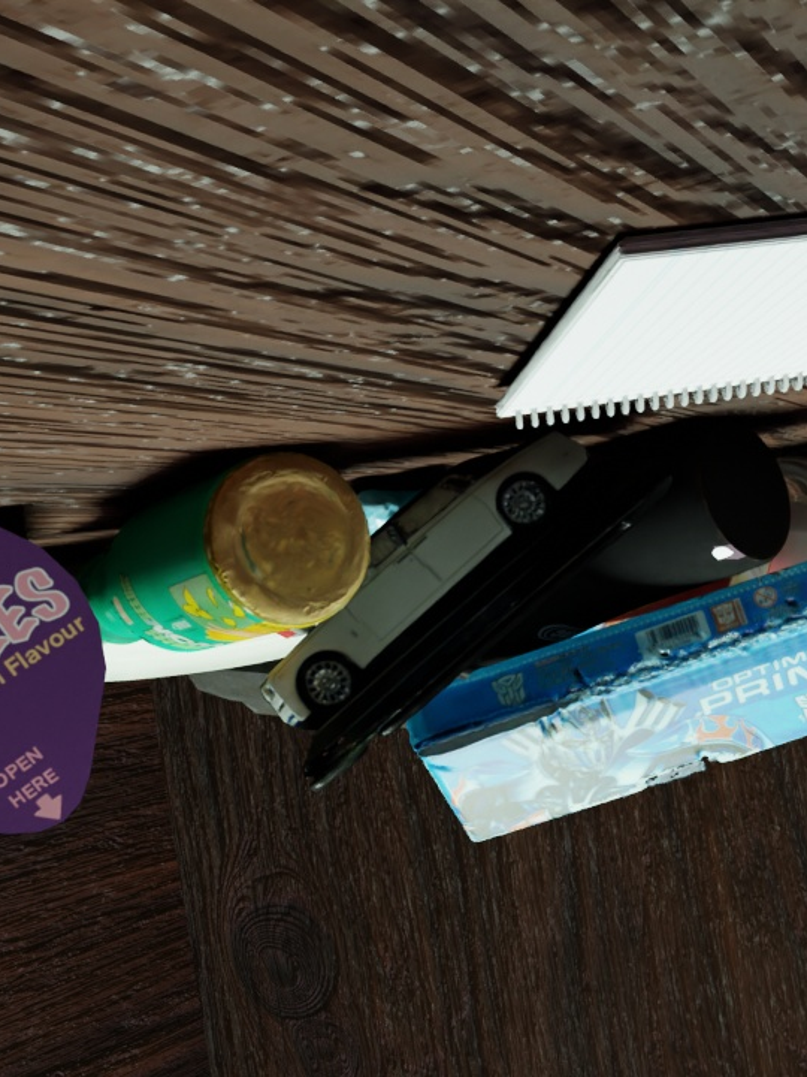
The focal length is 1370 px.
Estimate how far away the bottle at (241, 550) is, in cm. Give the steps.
Edges: (94, 614), (364, 513)
Real size parallel to the image plane ≈ 12.4 cm
Size in the image = √((364 - 94)² + (614 - 513)²) = 288 px
Distance from the camera = focal length · real size / size in the image = 1370 · 12.4 / 288 = 59.0 cm
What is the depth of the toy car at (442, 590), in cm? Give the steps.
Edges: (304, 774), (654, 452)
Real size parallel to the image plane ≈ 20.3 cm
Size in the image = √((654 - 304)² + (774 - 452)²) = 476 px
Distance from the camera = focal length · real size / size in the image = 1370 · 20.3 / 476 = 58.4 cm
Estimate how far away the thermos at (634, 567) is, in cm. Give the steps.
Edges: (486, 653), (788, 539)
Real size parallel to the image plane ≈ 17.0 cm
Size in the image = √((788 - 486)² + (653 - 539)²) = 323 px
Distance from the camera = focal length · real size / size in the image = 1370 · 17.0 / 323 = 72.1 cm
